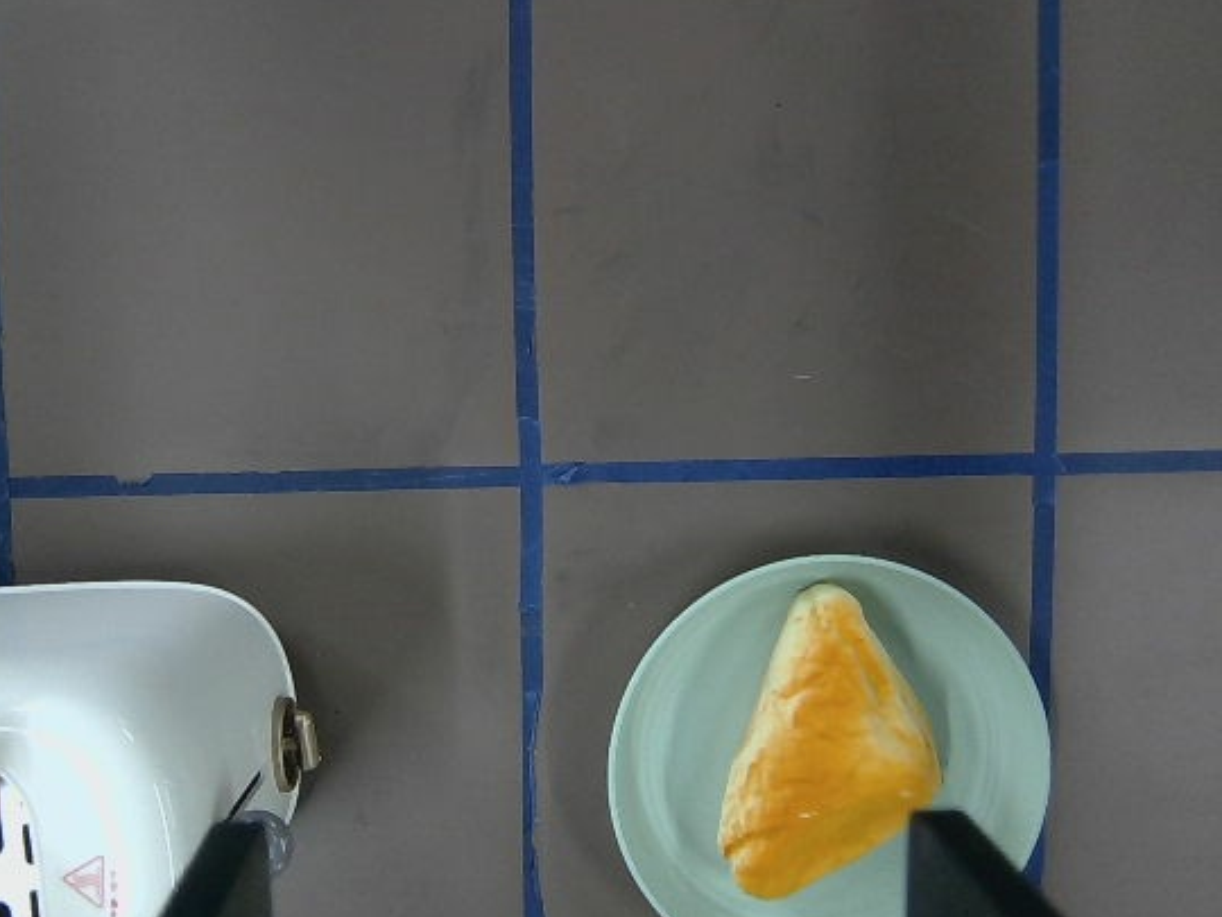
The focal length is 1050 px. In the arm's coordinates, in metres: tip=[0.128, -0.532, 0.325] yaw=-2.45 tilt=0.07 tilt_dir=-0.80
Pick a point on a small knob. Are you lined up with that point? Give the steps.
Small knob: pixel (295, 743)
Spot straight below the gripper: (535, 569)
Offset right in the image ≈ -0.105 m
Offset up in the image ≈ -0.067 m
Image right, in the arm's axes = (cos(yaw), sin(yaw)) = (cos(-2.45), sin(-2.45)) = (-0.770, -0.638)
Image up, in the arm's axes = (-sin(yaw), cos(yaw)) = (0.638, -0.770)
Move = offset right * image right + offset up * image up = -0.105 * (-0.770, -0.638) + (-0.067) * (0.638, -0.770) = (0.038, 0.119) m
Target = tip + move = (0.128, -0.532) + (0.038, 0.119) = (0.166, -0.413) m
Length of the move = sqrt(0.038^2 + 0.119^2) = 0.125 m
Lined up (within 0.02 m)? 0.125 >= 0.02, so no
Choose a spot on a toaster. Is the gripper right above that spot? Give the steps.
Toaster: pixel (23, 707)
Spot straight below the gripper: (535, 569)
Offset right in the image ≈ -0.165 m
Offset up in the image ≈ -0.020 m
Image right, in the arm's axes = (cos(yaw), sin(yaw)) = (cos(-2.45), sin(-2.45)) = (-0.770, -0.638)
Image up, in the arm's axes = (-sin(yaw), cos(yaw)) = (0.638, -0.770)
Move = offset right * image right + offset up * image up = -0.165 * (-0.770, -0.638) + (-0.020) * (0.638, -0.770) = (0.114, 0.121) m
Target = tip + move = (0.128, -0.532) + (0.114, 0.121) = (0.242, -0.411) m
Length of the move = sqrt(0.114^2 + 0.121^2) = 0.166 m
Lined up (within 0.02 m)? 0.166 >= 0.02, so no
